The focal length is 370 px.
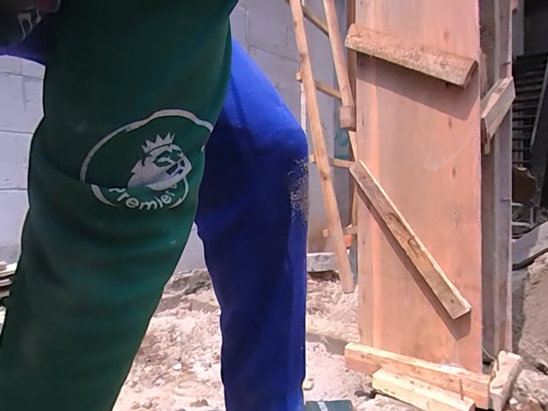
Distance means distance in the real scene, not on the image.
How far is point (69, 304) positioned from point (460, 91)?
31.75 inches

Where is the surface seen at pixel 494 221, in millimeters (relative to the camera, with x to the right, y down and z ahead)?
(615, 45, 1016)

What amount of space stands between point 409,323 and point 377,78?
0.61 m

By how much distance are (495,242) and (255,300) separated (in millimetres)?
853

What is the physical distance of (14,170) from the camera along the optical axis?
136.5 centimetres

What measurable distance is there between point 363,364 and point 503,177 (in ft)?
2.08

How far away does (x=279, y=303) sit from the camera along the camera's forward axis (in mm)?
444

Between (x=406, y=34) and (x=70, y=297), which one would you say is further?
(x=406, y=34)

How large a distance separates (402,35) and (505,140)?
43.4cm

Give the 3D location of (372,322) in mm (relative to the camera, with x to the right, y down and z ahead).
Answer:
(259, 307, 971)

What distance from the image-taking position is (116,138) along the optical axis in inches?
7.33

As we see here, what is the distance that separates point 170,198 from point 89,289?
6.5 centimetres

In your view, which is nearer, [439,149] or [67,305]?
[67,305]

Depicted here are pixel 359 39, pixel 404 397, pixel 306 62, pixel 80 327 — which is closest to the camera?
pixel 80 327

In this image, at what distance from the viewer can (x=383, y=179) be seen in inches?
38.44

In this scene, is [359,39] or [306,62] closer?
[359,39]

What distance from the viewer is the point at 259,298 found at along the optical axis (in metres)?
0.45

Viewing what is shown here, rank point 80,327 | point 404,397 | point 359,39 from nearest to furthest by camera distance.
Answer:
point 80,327
point 404,397
point 359,39

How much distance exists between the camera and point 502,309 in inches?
40.94

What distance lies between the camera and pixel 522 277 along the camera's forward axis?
137.2 cm

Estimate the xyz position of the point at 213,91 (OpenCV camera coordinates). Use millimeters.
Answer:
(-34, -66, 217)

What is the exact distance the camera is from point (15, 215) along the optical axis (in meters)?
1.37

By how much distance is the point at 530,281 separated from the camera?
1346mm
